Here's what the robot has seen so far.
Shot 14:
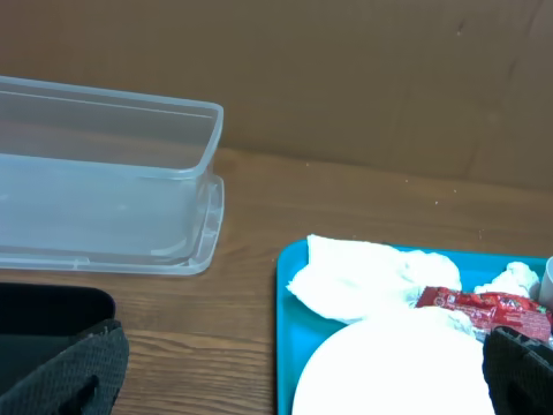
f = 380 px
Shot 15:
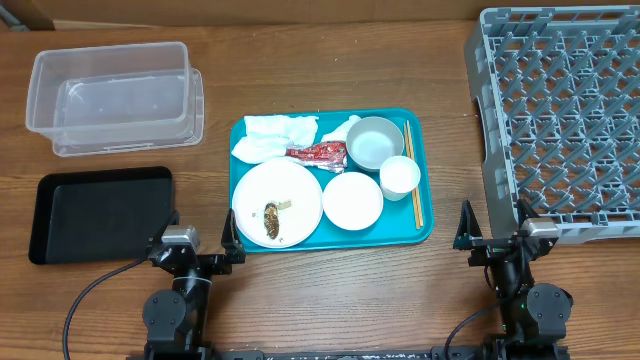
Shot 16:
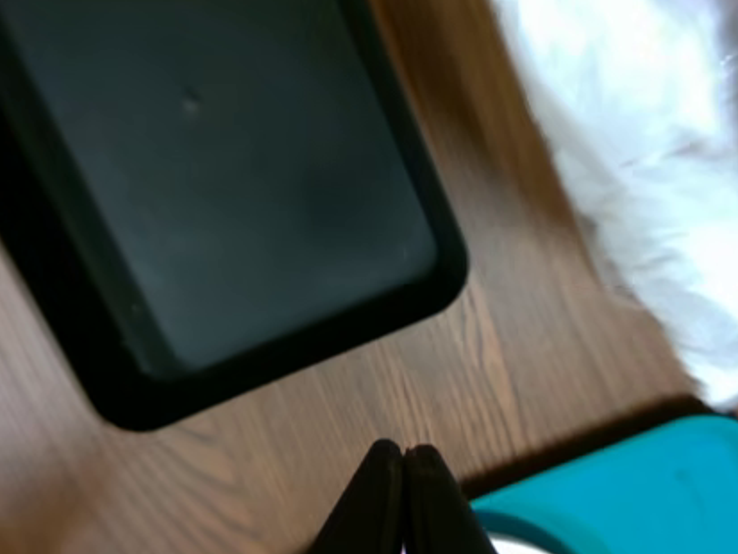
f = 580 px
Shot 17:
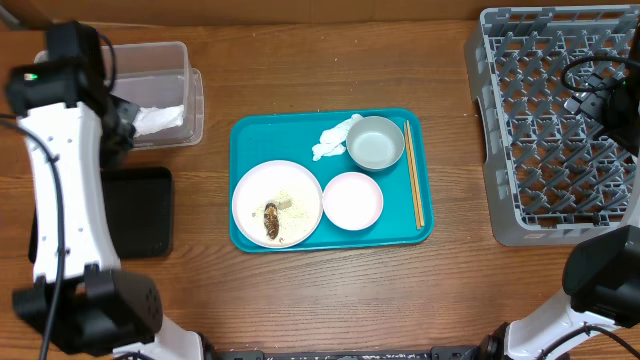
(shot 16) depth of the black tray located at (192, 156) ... 287 mm
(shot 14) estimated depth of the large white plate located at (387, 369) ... 271 mm
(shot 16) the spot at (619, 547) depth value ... 329 mm
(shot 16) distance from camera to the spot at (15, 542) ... 330 mm
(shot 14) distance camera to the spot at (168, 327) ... 298 mm
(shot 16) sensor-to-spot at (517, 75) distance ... 279 mm
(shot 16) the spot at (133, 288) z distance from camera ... 300 mm
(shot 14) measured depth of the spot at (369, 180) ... 576 mm
